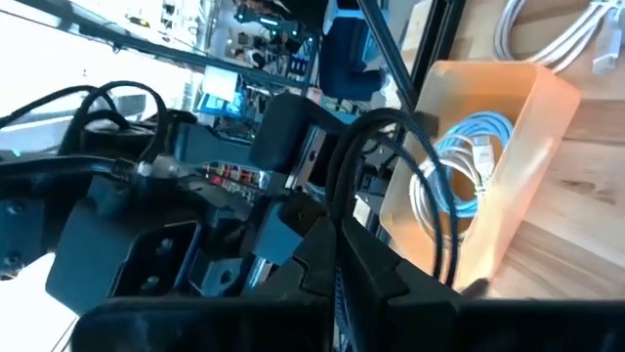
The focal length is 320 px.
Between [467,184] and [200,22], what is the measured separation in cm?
376.2

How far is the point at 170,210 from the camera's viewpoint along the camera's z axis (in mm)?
157

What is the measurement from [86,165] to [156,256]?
8.3 centimetres

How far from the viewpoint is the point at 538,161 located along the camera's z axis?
31.8 centimetres

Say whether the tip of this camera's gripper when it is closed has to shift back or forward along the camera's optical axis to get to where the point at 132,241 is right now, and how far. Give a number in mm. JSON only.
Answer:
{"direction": "forward", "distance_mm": 18}

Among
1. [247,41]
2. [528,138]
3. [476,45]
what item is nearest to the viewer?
[528,138]

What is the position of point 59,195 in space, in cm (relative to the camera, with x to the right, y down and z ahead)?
(-13.3, 0.8, 16.3)

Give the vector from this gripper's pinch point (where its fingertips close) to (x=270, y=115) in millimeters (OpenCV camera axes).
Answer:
(-33, -52, 58)

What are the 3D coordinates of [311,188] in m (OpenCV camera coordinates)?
(-0.002, 0.005, 0.186)

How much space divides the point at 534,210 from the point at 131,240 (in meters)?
0.376

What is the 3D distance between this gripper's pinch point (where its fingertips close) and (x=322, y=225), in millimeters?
19

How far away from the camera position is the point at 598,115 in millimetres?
293

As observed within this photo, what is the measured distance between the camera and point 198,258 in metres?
0.167

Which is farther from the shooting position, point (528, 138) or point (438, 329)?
point (528, 138)

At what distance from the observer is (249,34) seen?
3175mm

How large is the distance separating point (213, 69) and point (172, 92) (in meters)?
1.975

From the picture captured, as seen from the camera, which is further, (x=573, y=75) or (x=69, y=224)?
(x=573, y=75)

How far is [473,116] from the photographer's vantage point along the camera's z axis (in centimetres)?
41.1

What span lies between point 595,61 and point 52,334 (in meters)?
3.563

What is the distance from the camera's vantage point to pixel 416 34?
67.2cm

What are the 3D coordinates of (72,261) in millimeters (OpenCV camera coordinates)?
(-101, 34, 130)

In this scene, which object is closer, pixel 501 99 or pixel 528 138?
pixel 528 138

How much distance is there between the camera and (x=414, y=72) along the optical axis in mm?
605

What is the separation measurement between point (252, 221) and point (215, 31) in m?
3.822

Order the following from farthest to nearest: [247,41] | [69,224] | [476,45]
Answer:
1. [247,41]
2. [476,45]
3. [69,224]

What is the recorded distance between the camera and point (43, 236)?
0.516 feet

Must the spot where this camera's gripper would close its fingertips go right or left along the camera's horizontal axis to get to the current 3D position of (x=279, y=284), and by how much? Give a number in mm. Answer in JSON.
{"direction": "left", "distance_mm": 17}
